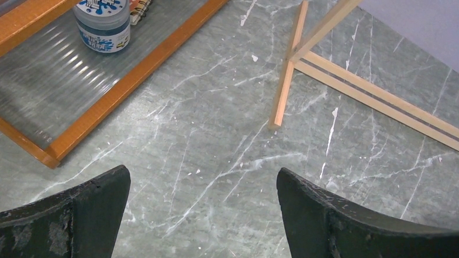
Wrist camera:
From the tips of the fingers, how far forward along the approach axis is the blue-and-white jar at (102, 16)? Use inches. 8.1 inches
Right or left: which way to slide the gripper toward the blue-and-white jar at (102, 16)? left
